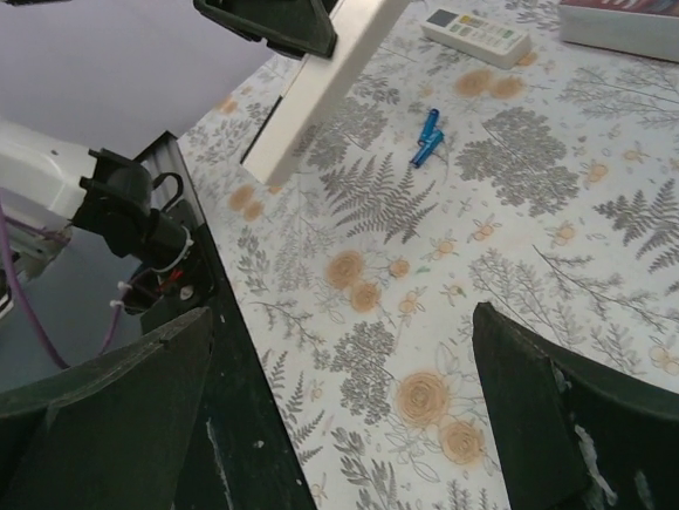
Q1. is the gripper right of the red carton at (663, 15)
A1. No.

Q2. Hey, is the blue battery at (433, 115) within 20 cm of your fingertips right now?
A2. No.

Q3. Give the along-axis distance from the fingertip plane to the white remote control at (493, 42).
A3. 38.4 cm.

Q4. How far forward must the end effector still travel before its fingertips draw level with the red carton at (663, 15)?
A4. 28.7 cm.

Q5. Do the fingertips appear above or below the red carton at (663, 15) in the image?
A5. Below.

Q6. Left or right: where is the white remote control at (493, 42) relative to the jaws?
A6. Right.

